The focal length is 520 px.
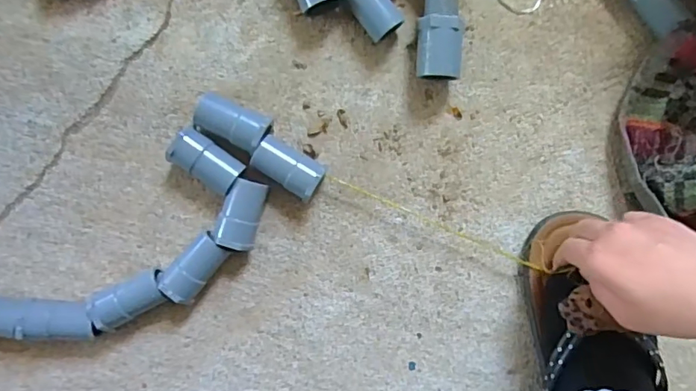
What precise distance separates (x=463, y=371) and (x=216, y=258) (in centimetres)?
22.1

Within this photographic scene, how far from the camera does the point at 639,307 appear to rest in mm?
306

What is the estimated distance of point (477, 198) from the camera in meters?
0.415

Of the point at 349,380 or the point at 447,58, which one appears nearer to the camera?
the point at 447,58

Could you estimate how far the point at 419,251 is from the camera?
0.420 metres

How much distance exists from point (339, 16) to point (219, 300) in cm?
24.4

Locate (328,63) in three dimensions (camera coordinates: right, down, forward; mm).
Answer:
(-15, -103, 405)

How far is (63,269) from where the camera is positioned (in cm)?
42.3

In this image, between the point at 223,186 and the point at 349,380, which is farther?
the point at 349,380

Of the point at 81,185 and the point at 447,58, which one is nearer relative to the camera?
the point at 447,58

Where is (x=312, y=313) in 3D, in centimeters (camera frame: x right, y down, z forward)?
(-2.8, 9.6, 42.6)

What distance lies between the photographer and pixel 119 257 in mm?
422

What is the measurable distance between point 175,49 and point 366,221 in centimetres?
19.9

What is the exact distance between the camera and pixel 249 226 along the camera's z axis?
0.403m

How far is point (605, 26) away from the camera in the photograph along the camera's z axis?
400 millimetres

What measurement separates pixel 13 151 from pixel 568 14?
44.6cm

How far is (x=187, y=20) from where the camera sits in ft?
1.342

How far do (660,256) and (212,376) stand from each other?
1.126ft

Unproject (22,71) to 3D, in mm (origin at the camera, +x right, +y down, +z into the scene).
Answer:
(-246, -95, 416)

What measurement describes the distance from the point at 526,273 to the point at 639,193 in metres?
0.110

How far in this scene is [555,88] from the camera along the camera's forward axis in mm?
405
